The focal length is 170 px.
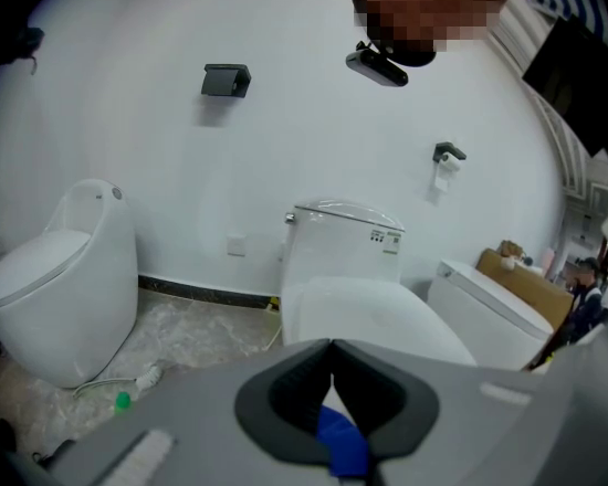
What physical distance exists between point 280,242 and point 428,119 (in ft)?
3.35

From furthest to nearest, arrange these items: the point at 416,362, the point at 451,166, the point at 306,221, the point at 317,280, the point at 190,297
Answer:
the point at 190,297 > the point at 451,166 > the point at 306,221 > the point at 317,280 > the point at 416,362

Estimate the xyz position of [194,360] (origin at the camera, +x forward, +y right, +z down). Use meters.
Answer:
(0.521, -0.457, 0.456)

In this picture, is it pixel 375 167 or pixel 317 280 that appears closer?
pixel 317 280

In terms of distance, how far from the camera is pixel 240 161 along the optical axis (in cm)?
67.1

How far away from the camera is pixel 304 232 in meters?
0.46

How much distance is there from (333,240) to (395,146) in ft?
2.03

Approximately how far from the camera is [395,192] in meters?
0.76

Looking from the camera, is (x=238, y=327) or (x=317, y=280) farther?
(x=238, y=327)

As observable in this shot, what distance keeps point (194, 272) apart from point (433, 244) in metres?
1.41

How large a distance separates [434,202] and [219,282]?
1.29m

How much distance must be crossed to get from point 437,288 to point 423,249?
265 millimetres

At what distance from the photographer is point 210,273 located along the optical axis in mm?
815

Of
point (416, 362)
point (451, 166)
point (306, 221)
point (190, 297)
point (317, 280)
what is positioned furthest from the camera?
point (190, 297)

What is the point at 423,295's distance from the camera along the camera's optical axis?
994 millimetres

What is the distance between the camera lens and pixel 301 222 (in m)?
0.46

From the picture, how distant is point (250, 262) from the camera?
81.3cm

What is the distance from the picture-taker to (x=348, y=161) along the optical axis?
700mm

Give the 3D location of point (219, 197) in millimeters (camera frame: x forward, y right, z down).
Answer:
(708, -378, -206)

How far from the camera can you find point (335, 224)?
1.568 ft

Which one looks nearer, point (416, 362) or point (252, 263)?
point (416, 362)

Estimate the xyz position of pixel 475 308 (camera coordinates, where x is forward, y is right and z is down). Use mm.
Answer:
(487, 779, 292)

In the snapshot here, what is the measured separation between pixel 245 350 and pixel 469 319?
104.7 centimetres
